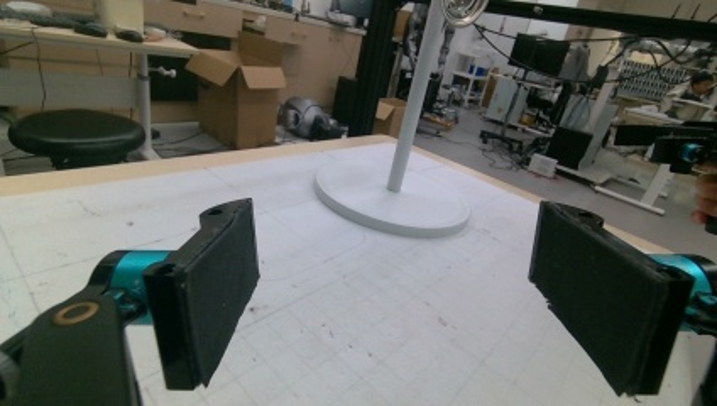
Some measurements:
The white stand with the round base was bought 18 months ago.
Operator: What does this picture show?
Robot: It shows a gripper with two black jaws over a white tabletop, facing a white stand with a round base in a cluttered workshop or lab.
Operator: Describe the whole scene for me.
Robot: A white-covered table fills the foreground, with a black and teal gripper jaw on each side and a white pole on a round base standing further back. Behind the table is a busy room with a black stool, an open cardboard box, cabinets, desks and cables. A person is partly visible at the right edge.
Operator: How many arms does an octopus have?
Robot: An octopus has eight arms.
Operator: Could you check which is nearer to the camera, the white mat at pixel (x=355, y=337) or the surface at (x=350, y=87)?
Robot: the white mat at pixel (x=355, y=337)
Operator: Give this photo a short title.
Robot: Gripper facing a white stand
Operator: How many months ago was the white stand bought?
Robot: The white stand was bought 18 months ago.
